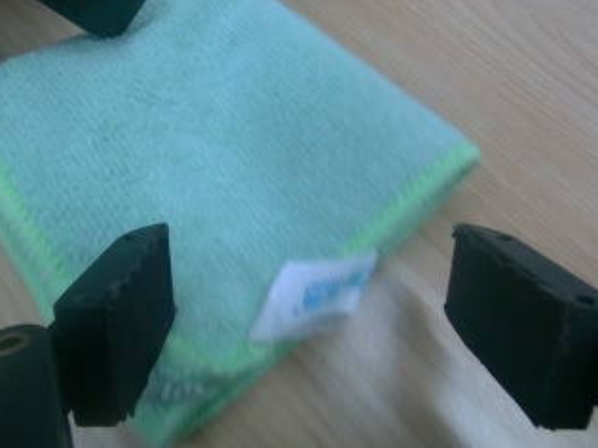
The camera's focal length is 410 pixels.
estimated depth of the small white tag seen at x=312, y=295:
0.105 m
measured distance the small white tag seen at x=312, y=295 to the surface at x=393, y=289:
0.031 m
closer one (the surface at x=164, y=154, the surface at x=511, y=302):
the surface at x=511, y=302
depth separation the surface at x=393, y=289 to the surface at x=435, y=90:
0.034 m
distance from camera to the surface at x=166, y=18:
0.139 m
